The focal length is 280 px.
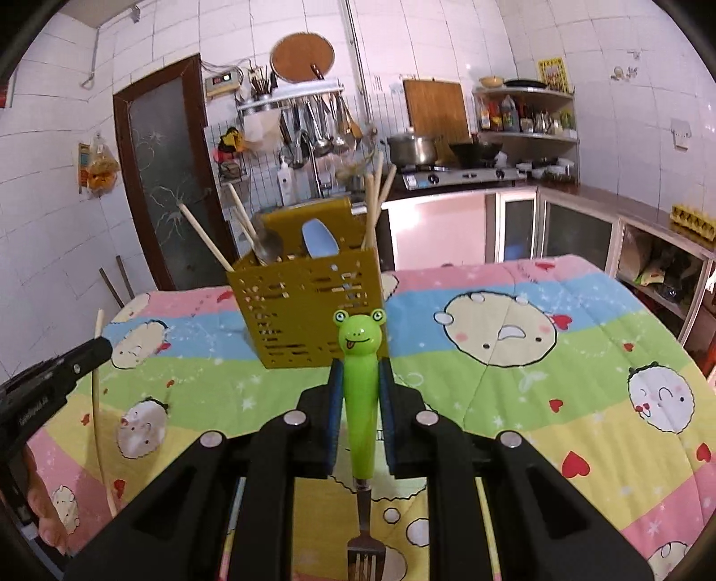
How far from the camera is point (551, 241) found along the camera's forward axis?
1274 millimetres

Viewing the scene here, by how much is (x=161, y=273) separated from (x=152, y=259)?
0.12m

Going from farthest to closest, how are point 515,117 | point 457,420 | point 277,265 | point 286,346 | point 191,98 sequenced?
point 515,117 → point 191,98 → point 286,346 → point 277,265 → point 457,420

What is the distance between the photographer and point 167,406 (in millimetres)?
261

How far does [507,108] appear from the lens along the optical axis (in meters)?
1.38

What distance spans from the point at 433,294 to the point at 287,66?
62.59 inches

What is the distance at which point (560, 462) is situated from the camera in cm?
13.8

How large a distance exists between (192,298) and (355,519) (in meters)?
0.53

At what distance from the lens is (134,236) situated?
4.405 feet

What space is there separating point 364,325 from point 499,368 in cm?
20.5

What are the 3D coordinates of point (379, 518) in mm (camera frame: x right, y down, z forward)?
(15, 161, 145)

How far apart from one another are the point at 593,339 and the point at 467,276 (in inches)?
8.68

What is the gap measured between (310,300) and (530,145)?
2.21 metres

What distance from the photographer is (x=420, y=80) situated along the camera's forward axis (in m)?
1.36

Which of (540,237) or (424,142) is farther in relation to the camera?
(540,237)

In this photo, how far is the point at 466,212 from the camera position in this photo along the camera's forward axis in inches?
49.88

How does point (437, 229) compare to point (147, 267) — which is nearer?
point (437, 229)

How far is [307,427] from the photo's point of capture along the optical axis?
0.240ft

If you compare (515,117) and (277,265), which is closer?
(277,265)

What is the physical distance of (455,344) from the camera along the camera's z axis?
29.2 centimetres

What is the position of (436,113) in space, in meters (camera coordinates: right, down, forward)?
(0.503, -1.144, 1.470)

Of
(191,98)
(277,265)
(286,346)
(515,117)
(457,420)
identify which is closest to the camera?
(457,420)

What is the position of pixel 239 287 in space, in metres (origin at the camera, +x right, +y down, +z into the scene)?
(-0.121, -0.004, 0.265)
